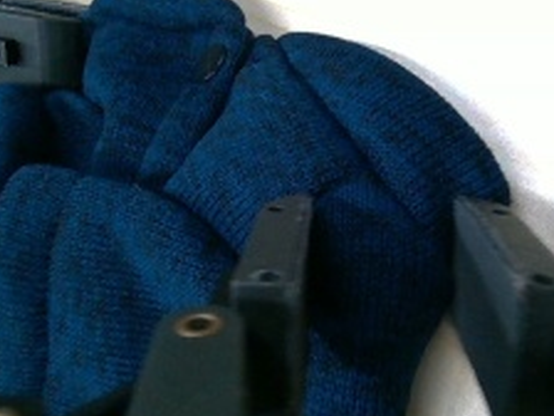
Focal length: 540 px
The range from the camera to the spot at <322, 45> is 0.12 meters.
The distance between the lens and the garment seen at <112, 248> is 0.11 meters.
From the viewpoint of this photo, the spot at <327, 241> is 0.09 meters away.
